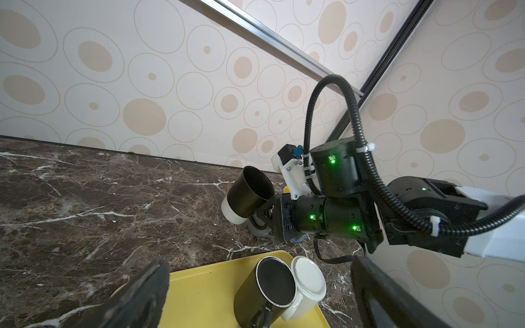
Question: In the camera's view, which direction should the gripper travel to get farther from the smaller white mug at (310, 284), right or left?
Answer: left

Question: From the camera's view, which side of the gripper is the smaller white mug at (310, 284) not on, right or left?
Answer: left

